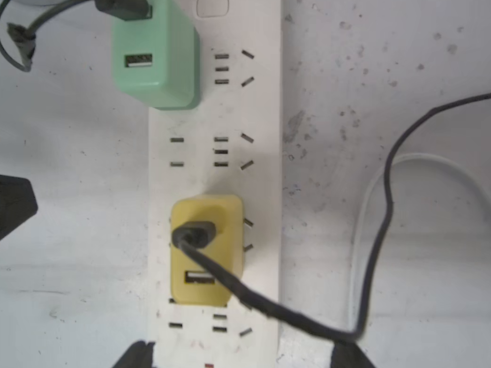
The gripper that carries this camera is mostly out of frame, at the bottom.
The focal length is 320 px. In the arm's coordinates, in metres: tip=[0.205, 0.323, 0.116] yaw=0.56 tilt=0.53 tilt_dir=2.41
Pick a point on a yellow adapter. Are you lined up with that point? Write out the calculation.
Yellow adapter: at (220, 209)
Where the gripper would land: (272, 286)
Error right in the picture ≈ -0.017 m
Error up in the picture ≈ 0.040 m
Picture right, in the arm's axes = (cos(yaw), sin(yaw)) = (cos(0.56), sin(0.56)) = (0.847, 0.531)
Picture up, in the arm's axes = (-sin(yaw), cos(yaw)) = (-0.531, 0.847)
Move = error right × picture right + error up × picture up = -0.017 × (0.847, 0.531) + 0.040 × (-0.531, 0.847) = (-0.036, 0.025) m
Goal = tip + move = (0.205, 0.323) + (-0.036, 0.025) = (0.169, 0.348) m
Distance to move = √((-0.036)² + 0.025²) = 0.044 m
Lined up (within 0.02 m)? 0.044 ≥ 0.02, so no
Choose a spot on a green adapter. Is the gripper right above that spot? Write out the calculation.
Green adapter: at (154, 43)
Where the gripper would land: (272, 286)
Error right in the picture ≈ -0.044 m
Error up in the picture ≈ 0.104 m
Picture right, in the arm's axes = (cos(yaw), sin(yaw)) = (cos(0.56), sin(0.56)) = (0.847, 0.531)
Picture up, in the arm's axes = (-sin(yaw), cos(yaw)) = (-0.531, 0.847)
Move = error right × picture right + error up × picture up = -0.044 × (0.847, 0.531) + 0.104 × (-0.531, 0.847) = (-0.092, 0.065) m
Goal = tip + move = (0.205, 0.323) + (-0.092, 0.065) = (0.113, 0.388) m
Distance to move = √((-0.092)² + 0.065²) = 0.113 m
Lined up (within 0.02 m)? 0.113 ≥ 0.02, so no
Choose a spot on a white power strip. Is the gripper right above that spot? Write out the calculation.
White power strip: at (214, 145)
Where the gripper would land: (272, 286)
Error right in the picture ≈ -0.031 m
Error up in the picture ≈ 0.070 m
Picture right, in the arm's axes = (cos(yaw), sin(yaw)) = (cos(0.56), sin(0.56)) = (0.847, 0.531)
Picture up, in the arm's axes = (-sin(yaw), cos(yaw)) = (-0.531, 0.847)
Move = error right × picture right + error up × picture up = -0.031 × (0.847, 0.531) + 0.070 × (-0.531, 0.847) = (-0.063, 0.043) m
Goal = tip + move = (0.205, 0.323) + (-0.063, 0.043) = (0.142, 0.366) m
Distance to move = √((-0.063)² + 0.043²) = 0.076 m
Lined up (within 0.02 m)? 0.076 ≥ 0.02, so no
